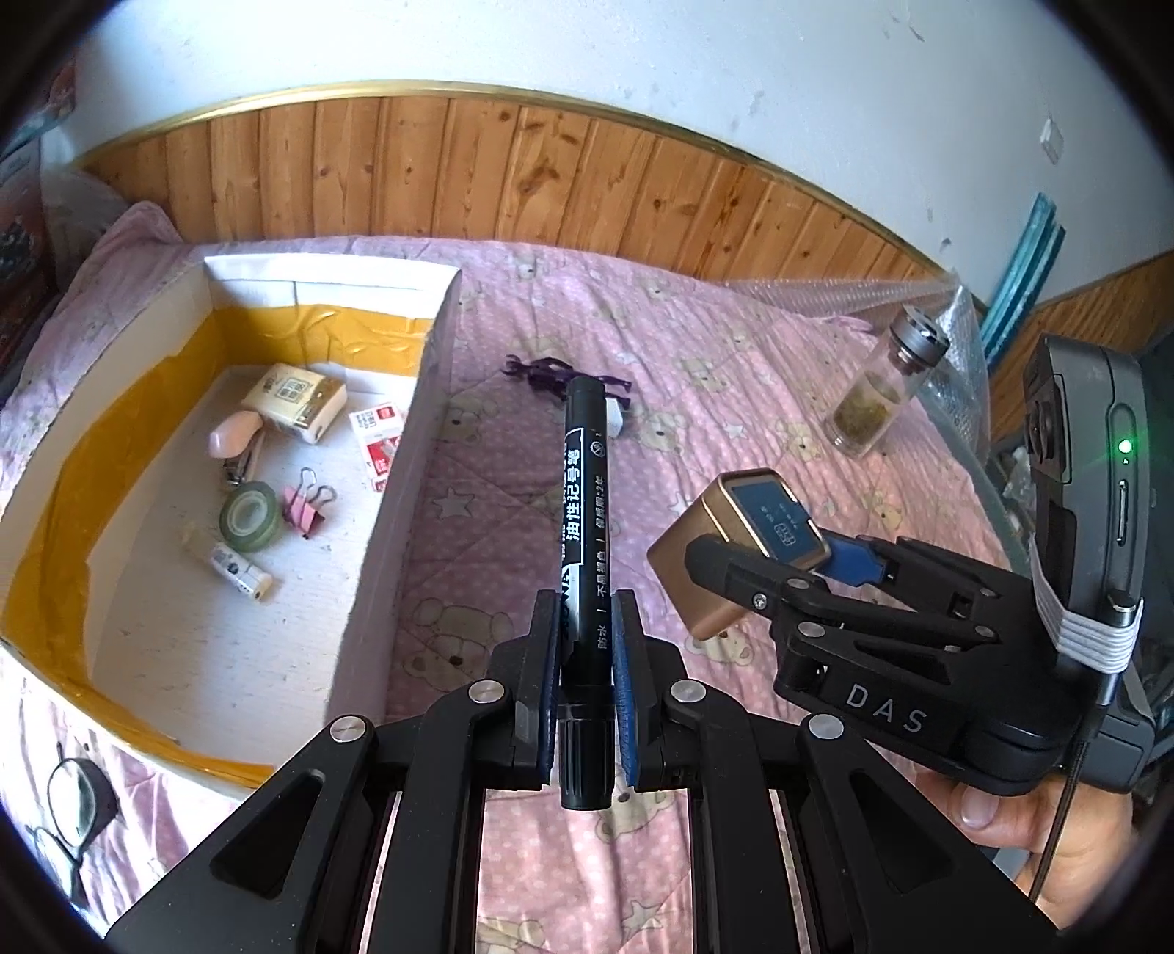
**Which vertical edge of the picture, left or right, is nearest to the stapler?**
Left.

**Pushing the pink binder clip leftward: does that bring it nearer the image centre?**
No.

